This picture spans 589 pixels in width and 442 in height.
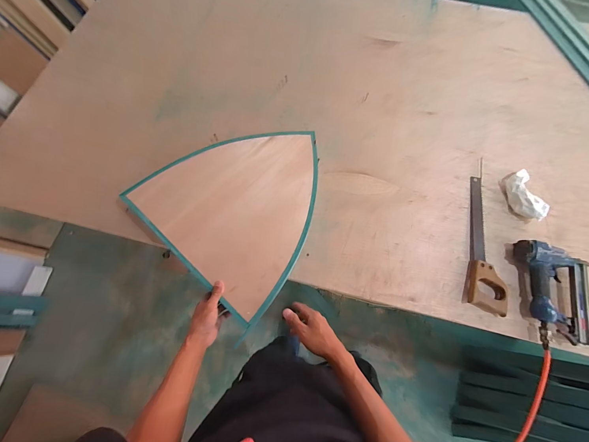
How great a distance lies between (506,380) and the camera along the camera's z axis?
3.730 feet

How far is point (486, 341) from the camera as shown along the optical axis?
1201 mm

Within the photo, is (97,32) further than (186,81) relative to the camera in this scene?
Yes

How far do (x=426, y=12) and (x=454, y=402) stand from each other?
1.73 metres

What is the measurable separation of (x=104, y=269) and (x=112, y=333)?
1.524 ft

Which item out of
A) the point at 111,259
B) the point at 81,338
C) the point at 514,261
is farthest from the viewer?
the point at 111,259

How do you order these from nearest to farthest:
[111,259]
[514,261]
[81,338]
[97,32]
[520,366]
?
1. [514,261]
2. [97,32]
3. [520,366]
4. [81,338]
5. [111,259]

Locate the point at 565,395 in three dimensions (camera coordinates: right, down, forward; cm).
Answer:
(108.2, 69.6, 100.3)

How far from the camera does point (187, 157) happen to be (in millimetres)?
690

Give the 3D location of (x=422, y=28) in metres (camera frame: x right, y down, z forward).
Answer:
(0.475, -0.713, 0.927)

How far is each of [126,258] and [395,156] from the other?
146.7 centimetres

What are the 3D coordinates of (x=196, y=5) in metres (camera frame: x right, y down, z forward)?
(-0.366, -0.805, 0.936)

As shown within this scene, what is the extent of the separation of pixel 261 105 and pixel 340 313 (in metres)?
1.11

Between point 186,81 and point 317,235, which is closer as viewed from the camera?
point 317,235

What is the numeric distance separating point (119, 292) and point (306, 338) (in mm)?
1348

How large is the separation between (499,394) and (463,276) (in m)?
0.94

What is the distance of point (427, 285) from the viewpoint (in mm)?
653

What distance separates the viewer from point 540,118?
2.648 feet

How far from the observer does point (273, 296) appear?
60.2cm

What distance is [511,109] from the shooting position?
2.695 ft

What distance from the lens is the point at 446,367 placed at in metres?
1.27

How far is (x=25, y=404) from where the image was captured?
1235mm
